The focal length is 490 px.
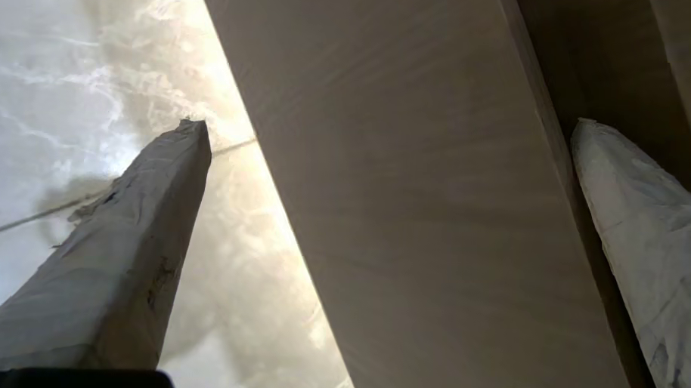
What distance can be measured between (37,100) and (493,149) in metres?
0.491

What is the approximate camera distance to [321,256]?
0.932ft

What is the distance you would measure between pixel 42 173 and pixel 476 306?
0.462m

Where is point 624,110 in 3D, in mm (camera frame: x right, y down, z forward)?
(62, -19, 106)

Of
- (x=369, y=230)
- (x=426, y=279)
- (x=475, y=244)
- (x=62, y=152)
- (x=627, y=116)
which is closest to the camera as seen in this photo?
(x=627, y=116)

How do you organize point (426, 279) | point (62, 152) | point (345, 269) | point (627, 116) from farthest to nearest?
point (62, 152), point (345, 269), point (426, 279), point (627, 116)

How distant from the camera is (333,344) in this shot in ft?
1.881

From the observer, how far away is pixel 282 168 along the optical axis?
0.290 metres

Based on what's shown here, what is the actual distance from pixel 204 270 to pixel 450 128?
1.439 feet

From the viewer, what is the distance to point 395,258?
198 millimetres

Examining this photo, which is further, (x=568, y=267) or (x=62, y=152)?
(x=62, y=152)

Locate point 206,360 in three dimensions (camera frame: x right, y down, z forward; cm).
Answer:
(-14.5, 17.3, 52.2)

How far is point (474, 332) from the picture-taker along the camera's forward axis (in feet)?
0.539

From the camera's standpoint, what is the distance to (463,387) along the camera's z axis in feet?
0.613

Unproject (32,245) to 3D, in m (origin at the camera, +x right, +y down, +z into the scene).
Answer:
(-0.296, 0.049, 0.467)

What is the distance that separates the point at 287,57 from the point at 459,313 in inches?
5.19

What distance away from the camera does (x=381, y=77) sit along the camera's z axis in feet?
0.511

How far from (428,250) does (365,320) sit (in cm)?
10.1

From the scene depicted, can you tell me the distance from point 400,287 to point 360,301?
5.6 cm

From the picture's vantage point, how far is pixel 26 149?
1.533ft

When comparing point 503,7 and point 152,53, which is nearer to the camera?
point 503,7

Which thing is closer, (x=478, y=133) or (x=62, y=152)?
(x=478, y=133)

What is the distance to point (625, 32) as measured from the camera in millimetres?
100
